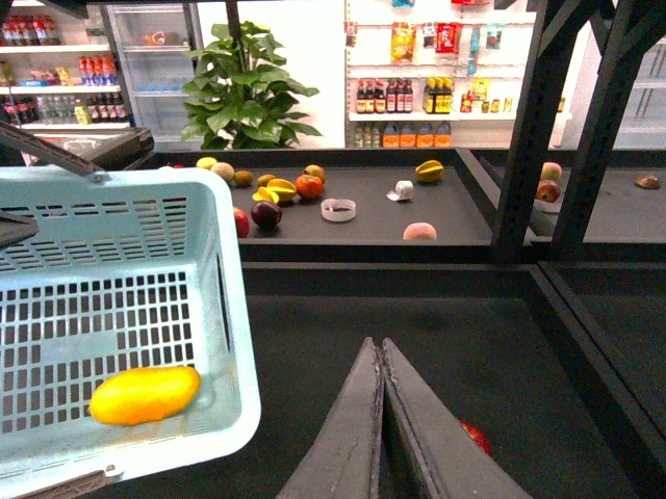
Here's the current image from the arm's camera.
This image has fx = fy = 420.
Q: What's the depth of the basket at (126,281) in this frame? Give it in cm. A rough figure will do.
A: 56 cm.
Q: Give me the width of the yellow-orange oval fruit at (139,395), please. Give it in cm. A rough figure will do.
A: 6 cm.
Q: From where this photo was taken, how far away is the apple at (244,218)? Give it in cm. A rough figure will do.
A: 105 cm.
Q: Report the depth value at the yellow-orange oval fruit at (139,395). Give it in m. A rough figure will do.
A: 0.47 m.
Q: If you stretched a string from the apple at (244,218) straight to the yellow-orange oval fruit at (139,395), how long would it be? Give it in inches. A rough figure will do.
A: 25 in.
